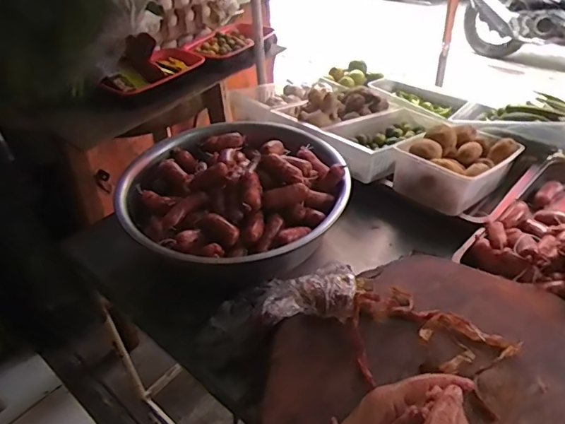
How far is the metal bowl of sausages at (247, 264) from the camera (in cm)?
79.2
